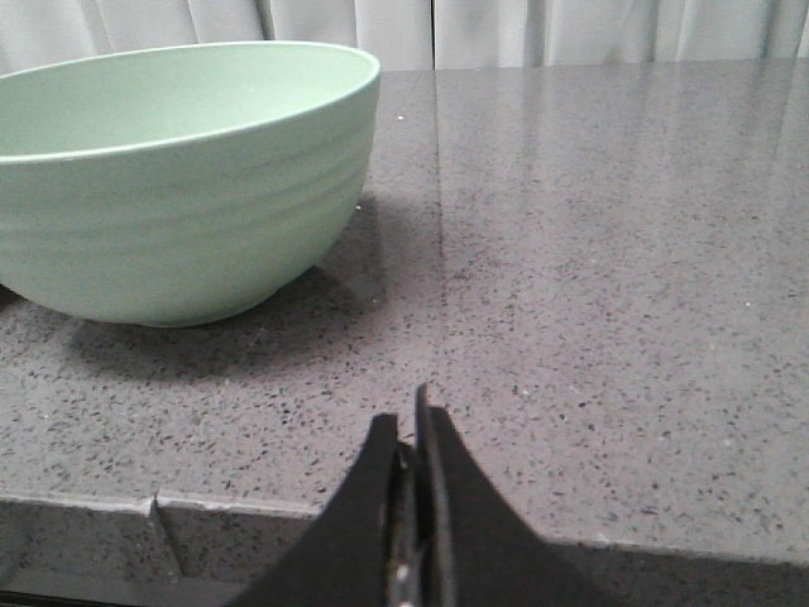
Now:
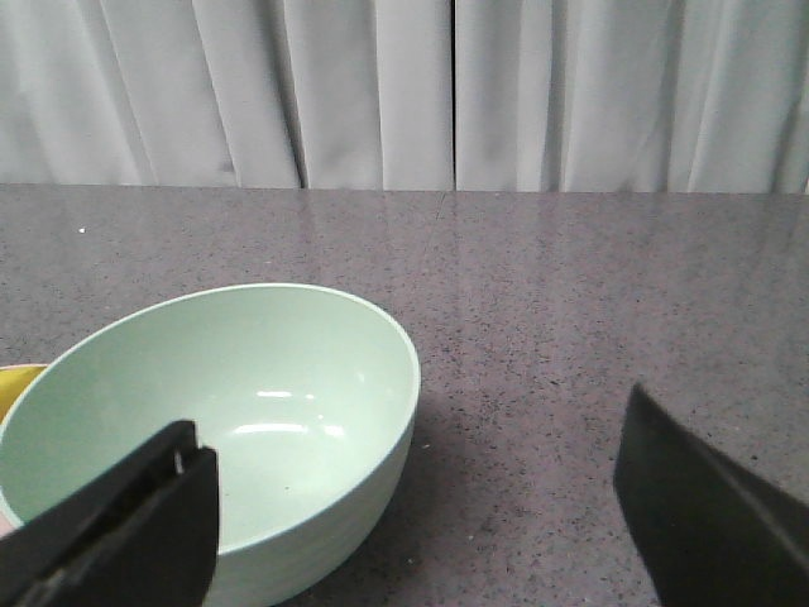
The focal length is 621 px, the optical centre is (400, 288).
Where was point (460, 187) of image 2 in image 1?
[439, 67]
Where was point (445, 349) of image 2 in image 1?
[420, 166]
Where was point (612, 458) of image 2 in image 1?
[599, 225]
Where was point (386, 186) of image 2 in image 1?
hidden
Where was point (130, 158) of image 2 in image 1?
[91, 46]
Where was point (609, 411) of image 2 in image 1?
[596, 196]
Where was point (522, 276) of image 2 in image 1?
[503, 117]
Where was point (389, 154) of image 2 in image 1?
[364, 30]
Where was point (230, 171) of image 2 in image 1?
hidden
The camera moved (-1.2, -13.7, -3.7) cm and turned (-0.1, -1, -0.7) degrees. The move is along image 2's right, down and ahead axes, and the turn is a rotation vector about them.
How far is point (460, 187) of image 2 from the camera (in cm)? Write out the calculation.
In image 1: (439, 67)
Lens distortion: small
With the camera's turn undone = (439, 67) rotated by (0.1, 1, 0.7) degrees = (453, 66)
Shift in y = 66 - 187 = -121 px
Pixels from centre = 66 - 288 = -222 px
Depth = (focal length * move down - pixels from centre * move ahead) / shift = (621 * (-13.7) - (-222) * (-3.7)) / (-121) = (-8507.7 - 821.4) / (-121) = -9329.1 / (-121) = 77.1 cm
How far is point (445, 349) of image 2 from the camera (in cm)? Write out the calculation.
In image 1: (420, 166)
Lens distortion: small
With the camera's turn undone = (420, 166) rotated by (0.1, 1, 0.7) degrees = (432, 165)
Shift in y = 165 - 349 = -184 px
Pixels from centre = 165 - 288 = -123 px
Depth = (focal length * move down - pixels from centre * move ahead) / shift = (621 * (-13.7) - (-123) * (-3.7)) / (-184) = (-8507.7 - 455.1) / (-184) = -8962.8 / (-184) = 48.7 cm
